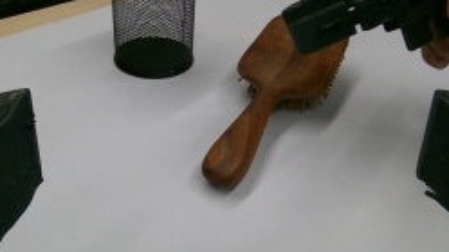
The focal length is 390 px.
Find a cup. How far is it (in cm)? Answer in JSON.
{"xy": [154, 13], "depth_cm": 34.8}
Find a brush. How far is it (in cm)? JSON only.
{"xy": [267, 98], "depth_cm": 31.3}
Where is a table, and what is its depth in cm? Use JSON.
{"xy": [92, 229], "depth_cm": 23.5}
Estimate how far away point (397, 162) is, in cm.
30.4
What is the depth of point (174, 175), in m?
0.28
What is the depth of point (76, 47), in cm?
42.9
